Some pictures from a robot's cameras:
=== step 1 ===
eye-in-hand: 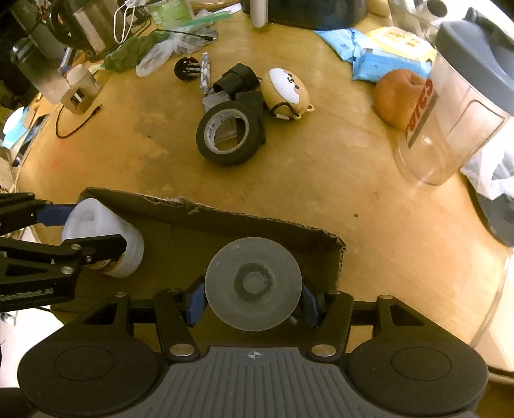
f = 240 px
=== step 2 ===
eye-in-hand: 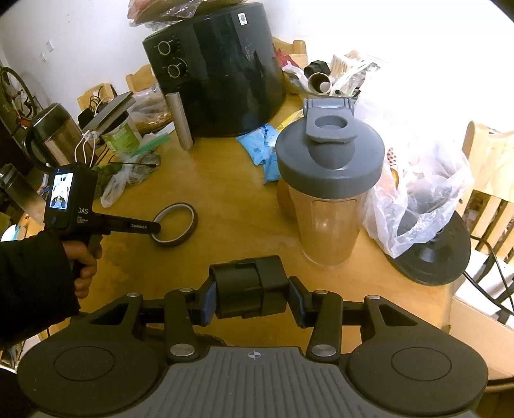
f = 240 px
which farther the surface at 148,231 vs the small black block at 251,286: the surface at 148,231
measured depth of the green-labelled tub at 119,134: 52.7 cm
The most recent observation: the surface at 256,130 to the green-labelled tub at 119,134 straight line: 35.7 cm
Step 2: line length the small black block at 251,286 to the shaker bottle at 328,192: 8.8 cm
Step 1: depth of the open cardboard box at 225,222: 18.2 cm
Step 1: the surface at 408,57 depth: 25.1 cm
